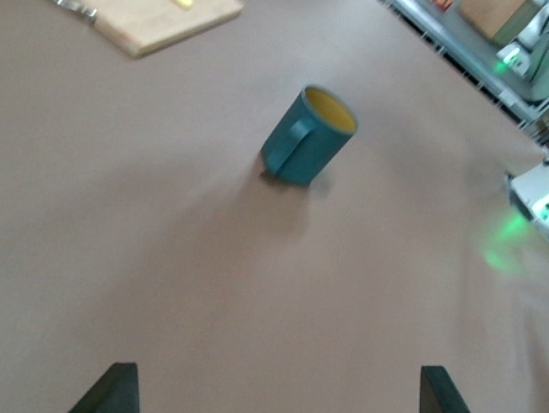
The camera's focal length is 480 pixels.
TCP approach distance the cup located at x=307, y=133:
366 millimeters.
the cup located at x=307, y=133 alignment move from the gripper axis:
6 millimeters to the right, 96 millimeters up.
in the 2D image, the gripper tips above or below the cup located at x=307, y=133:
Below.
